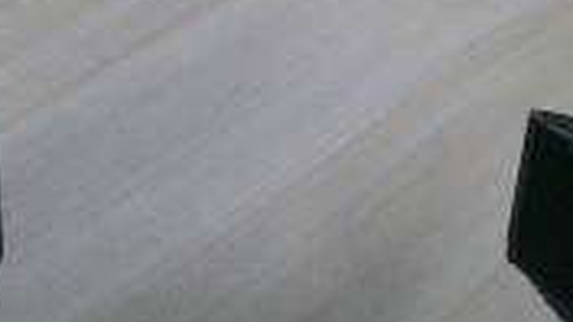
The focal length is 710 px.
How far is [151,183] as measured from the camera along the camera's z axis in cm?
14.5

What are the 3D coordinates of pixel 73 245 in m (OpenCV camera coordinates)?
(-0.042, 0.017, 0.137)

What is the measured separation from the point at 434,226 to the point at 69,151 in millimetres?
78

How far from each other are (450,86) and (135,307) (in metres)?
0.089

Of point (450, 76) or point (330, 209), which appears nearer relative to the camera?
point (330, 209)

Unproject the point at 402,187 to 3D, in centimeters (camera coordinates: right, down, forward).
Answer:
(2.4, 0.5, 15.7)

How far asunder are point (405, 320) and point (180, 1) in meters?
0.087

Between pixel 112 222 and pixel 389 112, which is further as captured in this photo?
pixel 389 112

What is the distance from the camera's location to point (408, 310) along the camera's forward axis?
5.71 inches

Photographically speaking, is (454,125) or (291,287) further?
(454,125)

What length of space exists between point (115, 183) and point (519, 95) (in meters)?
0.096

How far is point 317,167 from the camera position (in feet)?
0.507

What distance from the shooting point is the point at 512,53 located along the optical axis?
178mm

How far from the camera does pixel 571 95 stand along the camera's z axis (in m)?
0.176

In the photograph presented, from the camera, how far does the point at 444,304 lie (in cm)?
14.7

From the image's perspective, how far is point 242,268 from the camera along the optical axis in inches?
5.59

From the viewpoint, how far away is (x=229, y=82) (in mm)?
160

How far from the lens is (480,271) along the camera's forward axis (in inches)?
5.98

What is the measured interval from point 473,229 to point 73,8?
102 millimetres

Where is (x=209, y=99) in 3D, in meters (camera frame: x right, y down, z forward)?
(-0.017, -0.014, 0.157)

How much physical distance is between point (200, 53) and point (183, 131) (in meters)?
0.021
